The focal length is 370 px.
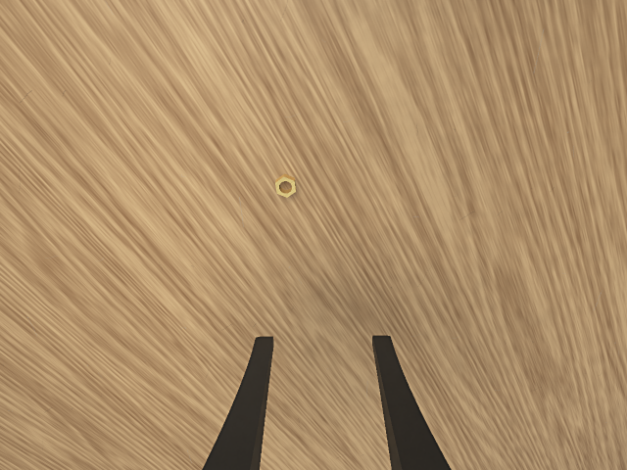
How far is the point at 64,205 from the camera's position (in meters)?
0.253

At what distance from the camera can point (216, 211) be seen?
258 mm

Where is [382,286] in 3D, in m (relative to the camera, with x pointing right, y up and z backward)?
(0.055, -0.041, -0.289)

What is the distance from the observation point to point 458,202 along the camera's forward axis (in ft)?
0.843

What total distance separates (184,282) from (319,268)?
106 millimetres

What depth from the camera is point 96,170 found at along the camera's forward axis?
0.242 m

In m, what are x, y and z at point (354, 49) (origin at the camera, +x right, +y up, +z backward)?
(0.023, 0.107, -0.211)

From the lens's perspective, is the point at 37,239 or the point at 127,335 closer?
the point at 37,239

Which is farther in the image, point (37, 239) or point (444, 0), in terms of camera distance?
point (37, 239)

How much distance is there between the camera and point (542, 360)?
1.083 feet

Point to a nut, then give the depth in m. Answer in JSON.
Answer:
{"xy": [283, 191], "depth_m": 0.247}

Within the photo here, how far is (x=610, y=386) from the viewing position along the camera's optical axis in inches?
13.67

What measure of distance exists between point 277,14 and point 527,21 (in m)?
0.140

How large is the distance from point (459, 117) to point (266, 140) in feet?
0.403

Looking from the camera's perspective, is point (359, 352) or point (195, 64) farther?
point (359, 352)

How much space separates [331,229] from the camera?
26.5cm

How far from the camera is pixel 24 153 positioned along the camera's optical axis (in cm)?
23.6

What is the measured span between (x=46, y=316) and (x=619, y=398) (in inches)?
20.71
